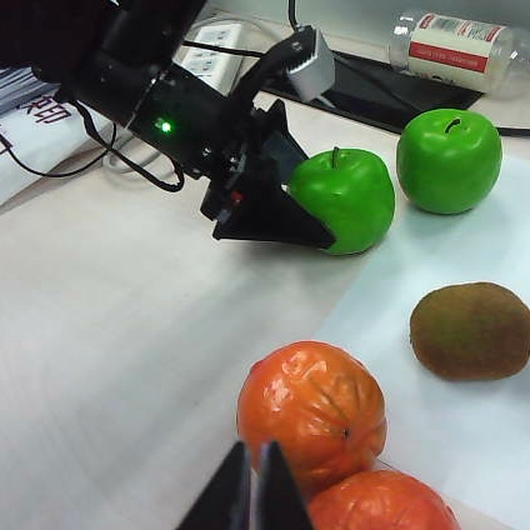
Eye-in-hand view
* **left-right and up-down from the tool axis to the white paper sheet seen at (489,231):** Right by 141 mm, down by 149 mm.
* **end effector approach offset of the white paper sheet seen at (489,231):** 312 mm.
